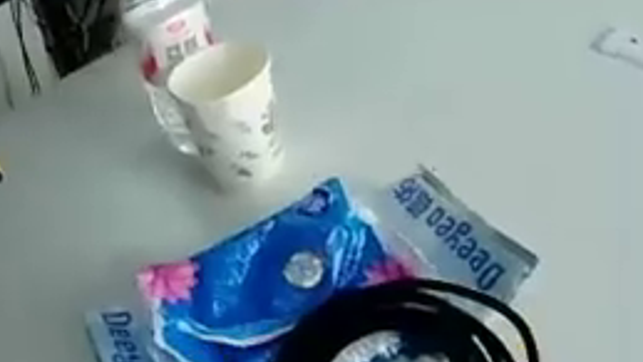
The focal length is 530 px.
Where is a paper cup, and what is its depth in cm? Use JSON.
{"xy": [244, 97], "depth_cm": 29.1}
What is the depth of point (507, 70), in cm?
42.9
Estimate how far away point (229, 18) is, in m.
0.58
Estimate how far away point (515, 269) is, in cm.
23.9
